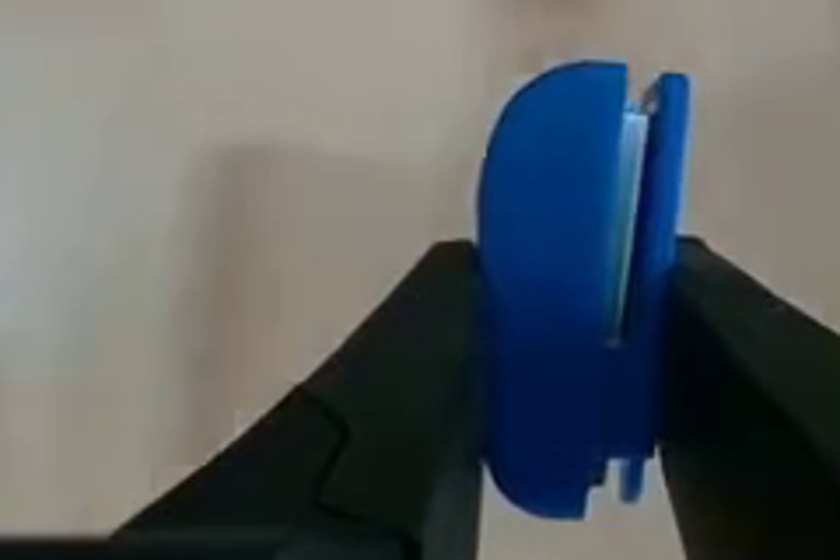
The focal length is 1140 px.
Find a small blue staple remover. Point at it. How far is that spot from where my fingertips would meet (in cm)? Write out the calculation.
Where the fingertips would meet: pixel (590, 311), depth ≈ 10.9 cm
Small blue staple remover: pixel (582, 288), depth ≈ 9.7 cm
Ahead = object depth − fingertip depth = 9.7 − 10.9 = -1.2 cm
Right of the fingertips ≈ -0.2 cm
Down from the fingertips ≈ -0.4 cm
Straight-line distance = √(ahead² + right² + down²) = √((-1.2)² + (-0.2)² + (-0.4)²) = 1.3 cm
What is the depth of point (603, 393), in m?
0.098
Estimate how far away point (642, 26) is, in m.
0.213
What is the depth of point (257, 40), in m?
0.189
